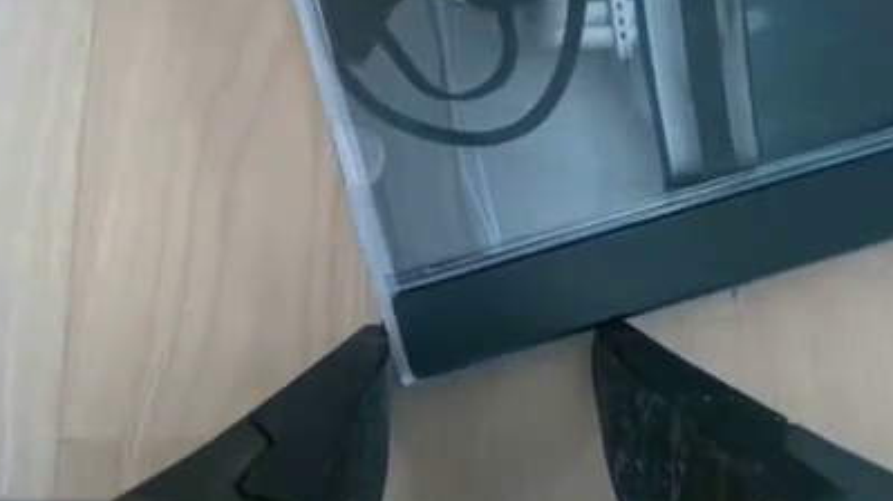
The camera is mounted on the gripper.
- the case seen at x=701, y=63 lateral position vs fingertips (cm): right 3.5
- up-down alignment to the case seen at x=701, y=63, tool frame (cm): up 4.2
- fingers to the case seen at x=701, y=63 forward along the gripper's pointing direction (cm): 3.0
